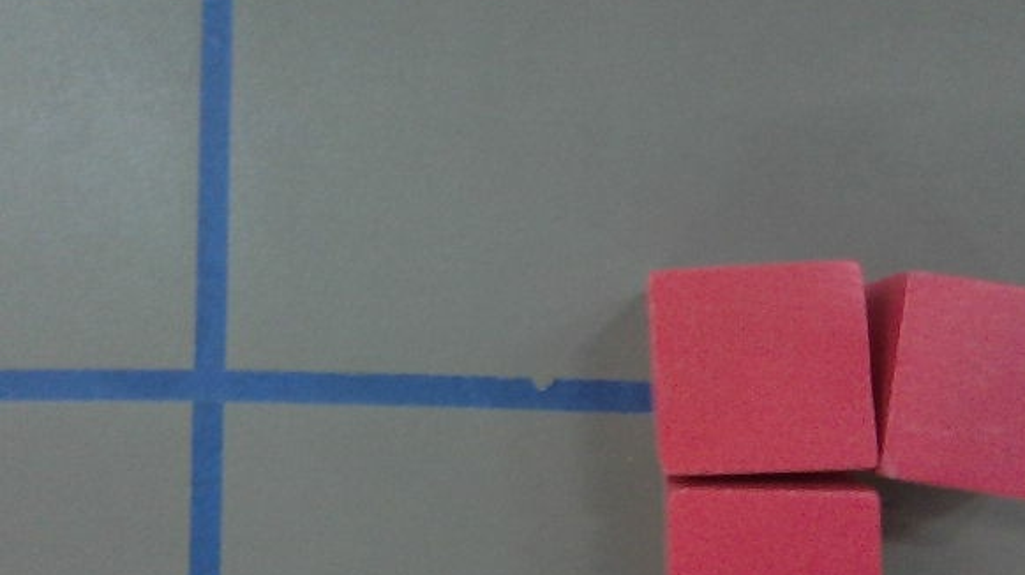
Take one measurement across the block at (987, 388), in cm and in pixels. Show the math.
Physical size ≈ 4.9 cm
Edge pixels: (973, 489), (1002, 284)
Size in the image = √((1002 - 973)² + (489 - 284)²) = 207 px
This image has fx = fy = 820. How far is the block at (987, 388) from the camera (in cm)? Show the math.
Distance = focal length · physical size / size in the image = 820 · 4.9 / 207 = 19.4 cm
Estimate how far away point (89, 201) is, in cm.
26.0
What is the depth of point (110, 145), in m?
0.260
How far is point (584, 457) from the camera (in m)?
0.246
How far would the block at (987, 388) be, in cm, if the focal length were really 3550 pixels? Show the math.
Distance = focal length · physical size / size in the image = 3550 · 4.9 / 207 = 84.0 cm
